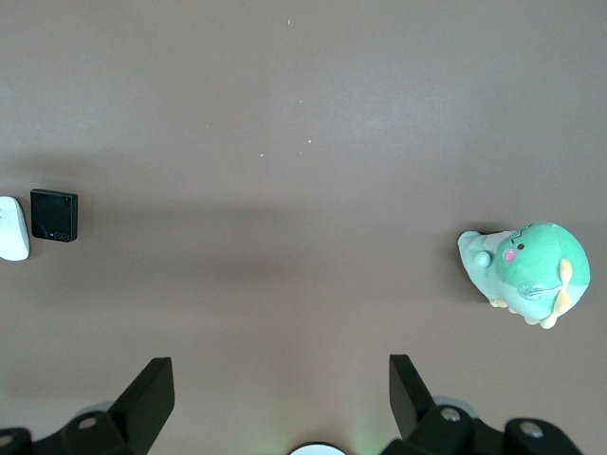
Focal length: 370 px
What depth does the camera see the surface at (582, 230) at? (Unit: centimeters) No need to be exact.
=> 59 cm
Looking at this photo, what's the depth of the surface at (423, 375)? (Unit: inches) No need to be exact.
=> 26 in
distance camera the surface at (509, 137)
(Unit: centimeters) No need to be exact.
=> 57 cm
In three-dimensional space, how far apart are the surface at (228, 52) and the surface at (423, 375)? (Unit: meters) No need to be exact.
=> 0.64 m
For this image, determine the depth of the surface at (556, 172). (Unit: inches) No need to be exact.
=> 23 in
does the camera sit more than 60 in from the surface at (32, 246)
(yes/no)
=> No
